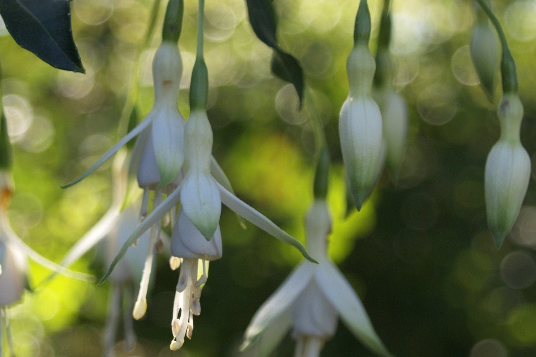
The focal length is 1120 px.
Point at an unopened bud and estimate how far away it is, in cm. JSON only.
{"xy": [361, 126], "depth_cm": 20.7}
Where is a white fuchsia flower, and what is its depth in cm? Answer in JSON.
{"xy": [156, 150], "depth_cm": 20.6}
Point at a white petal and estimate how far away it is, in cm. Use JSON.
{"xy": [276, 315], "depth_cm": 23.9}
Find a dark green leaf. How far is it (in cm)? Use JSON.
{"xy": [36, 20], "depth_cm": 19.8}
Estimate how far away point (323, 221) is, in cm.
25.4
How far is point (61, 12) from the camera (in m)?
0.199
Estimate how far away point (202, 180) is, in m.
0.200
